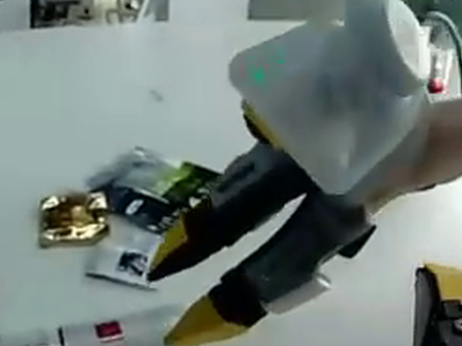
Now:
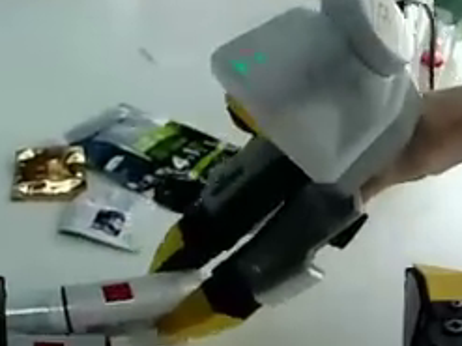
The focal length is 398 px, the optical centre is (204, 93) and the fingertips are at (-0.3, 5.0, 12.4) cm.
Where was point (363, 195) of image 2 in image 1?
[373, 205]
